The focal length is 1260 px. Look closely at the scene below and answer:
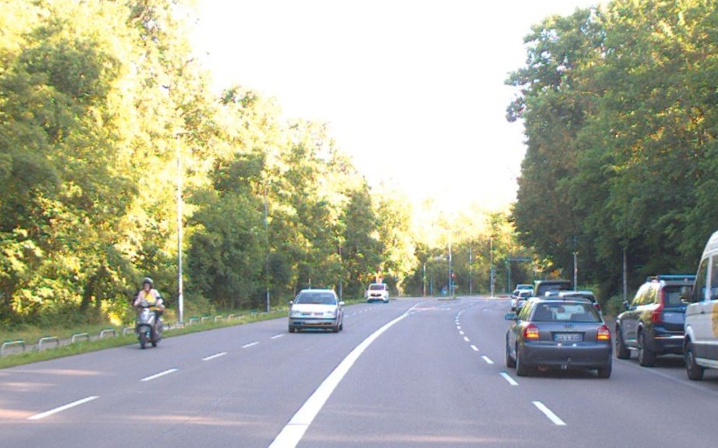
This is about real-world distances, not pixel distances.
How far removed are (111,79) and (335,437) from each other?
39.6 meters

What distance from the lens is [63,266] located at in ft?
150

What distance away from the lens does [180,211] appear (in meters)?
60.5

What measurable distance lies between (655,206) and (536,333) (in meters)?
23.5

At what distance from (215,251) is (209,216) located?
203 centimetres

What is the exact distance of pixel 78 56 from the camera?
49305mm

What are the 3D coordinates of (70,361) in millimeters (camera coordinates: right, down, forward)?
(-5666, 2600, 25109)

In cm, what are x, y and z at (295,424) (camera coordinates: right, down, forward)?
(-70, 211, 1391)

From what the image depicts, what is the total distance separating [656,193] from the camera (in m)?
42.4

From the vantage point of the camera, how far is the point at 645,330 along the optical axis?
26.4 metres

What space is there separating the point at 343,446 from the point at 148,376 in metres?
9.72

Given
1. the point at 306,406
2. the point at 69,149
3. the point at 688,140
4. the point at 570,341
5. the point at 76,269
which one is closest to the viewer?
the point at 306,406

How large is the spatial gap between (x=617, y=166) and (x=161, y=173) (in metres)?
23.5

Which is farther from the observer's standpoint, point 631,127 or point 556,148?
point 556,148

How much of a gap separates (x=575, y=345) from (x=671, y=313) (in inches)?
195

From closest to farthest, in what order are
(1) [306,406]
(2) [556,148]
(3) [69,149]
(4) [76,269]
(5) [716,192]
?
(1) [306,406] → (5) [716,192] → (3) [69,149] → (4) [76,269] → (2) [556,148]

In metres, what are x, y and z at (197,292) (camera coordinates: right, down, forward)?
(-9.16, 3.75, 71.93)

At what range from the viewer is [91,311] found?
50.3 meters

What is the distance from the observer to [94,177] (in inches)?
1752

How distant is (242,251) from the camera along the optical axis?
7645 cm

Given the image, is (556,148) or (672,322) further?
(556,148)

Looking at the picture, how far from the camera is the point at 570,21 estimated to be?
2920 inches

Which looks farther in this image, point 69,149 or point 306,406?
point 69,149
